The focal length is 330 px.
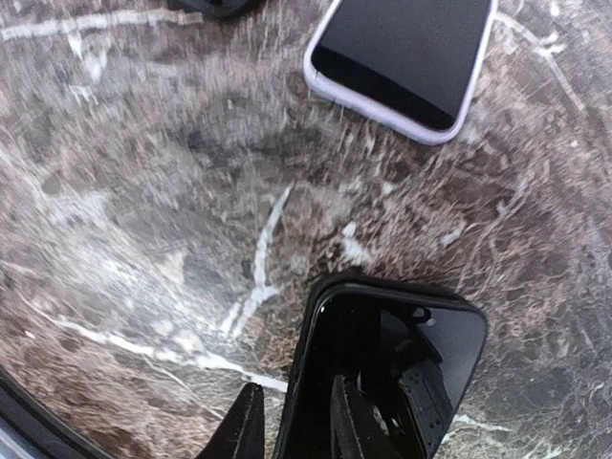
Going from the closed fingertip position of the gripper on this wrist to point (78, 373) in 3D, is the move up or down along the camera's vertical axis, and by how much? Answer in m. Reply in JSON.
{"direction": "down", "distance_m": 0.025}

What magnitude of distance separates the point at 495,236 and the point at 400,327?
69mm

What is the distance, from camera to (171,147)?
0.454 ft

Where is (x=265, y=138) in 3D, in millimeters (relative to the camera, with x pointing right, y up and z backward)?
(-14, 40, -138)

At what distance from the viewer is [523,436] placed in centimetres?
13.7

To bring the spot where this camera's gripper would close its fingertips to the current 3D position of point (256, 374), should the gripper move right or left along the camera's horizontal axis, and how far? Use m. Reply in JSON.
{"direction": "left", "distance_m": 0.019}

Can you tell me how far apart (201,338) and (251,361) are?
0.083ft

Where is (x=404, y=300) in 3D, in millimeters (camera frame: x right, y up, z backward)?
(40, -26, -116)

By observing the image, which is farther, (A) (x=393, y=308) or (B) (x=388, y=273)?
(B) (x=388, y=273)

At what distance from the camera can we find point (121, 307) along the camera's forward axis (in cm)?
13.8

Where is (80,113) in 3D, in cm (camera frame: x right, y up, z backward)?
(-11.3, 6.1, -13.8)

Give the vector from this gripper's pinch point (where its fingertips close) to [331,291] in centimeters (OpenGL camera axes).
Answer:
(1.2, 3.0, -2.2)

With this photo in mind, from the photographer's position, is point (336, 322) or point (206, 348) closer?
point (336, 322)

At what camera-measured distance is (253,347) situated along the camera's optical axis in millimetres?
138

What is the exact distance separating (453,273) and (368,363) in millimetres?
58

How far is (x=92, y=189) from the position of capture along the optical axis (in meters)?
0.14

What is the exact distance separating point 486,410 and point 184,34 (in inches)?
9.91

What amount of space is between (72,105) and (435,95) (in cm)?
18.2

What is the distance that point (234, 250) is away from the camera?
0.14 meters

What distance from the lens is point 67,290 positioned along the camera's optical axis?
138 millimetres

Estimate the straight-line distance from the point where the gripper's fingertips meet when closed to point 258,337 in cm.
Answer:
4.8

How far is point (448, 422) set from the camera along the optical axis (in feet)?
0.40

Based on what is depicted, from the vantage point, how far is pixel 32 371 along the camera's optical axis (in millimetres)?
138

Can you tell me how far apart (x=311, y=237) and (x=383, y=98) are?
0.219ft
